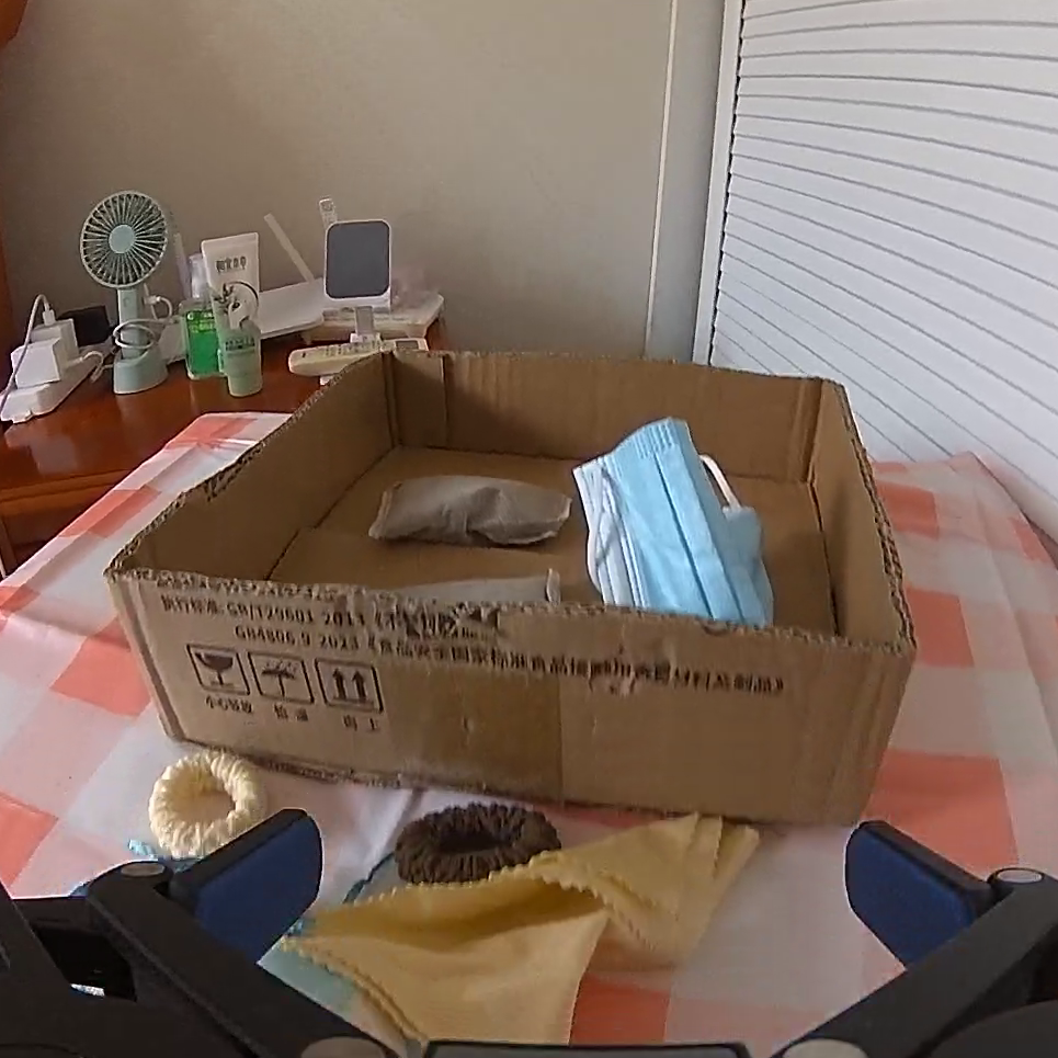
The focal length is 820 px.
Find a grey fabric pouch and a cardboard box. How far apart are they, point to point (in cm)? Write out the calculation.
Grey fabric pouch: pixel (440, 508), depth ≈ 35.6 cm
Cardboard box: pixel (263, 621), depth ≈ 23.6 cm
Gap across the image ≈ 6.2 cm
Depth gap = 35.6 - 23.6 = 12.0 cm
Straight-line distance = √(gap across the image² + depth gap²) = √(6.2² + 12.0²) = 13.5 cm
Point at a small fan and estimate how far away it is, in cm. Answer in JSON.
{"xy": [123, 240], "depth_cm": 66.6}
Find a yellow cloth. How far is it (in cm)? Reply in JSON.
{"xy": [489, 957], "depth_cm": 19.7}
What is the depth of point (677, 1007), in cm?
21.3
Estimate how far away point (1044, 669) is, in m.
0.33
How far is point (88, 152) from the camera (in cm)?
72.8
